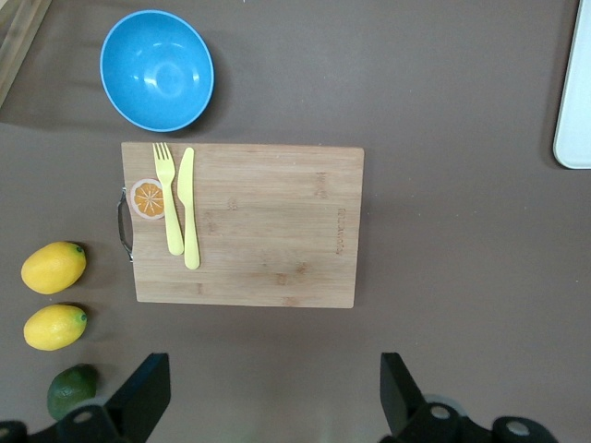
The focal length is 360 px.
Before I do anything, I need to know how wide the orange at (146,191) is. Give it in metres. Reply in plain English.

The real-world width of the orange at (146,191) is close to 0.045 m.

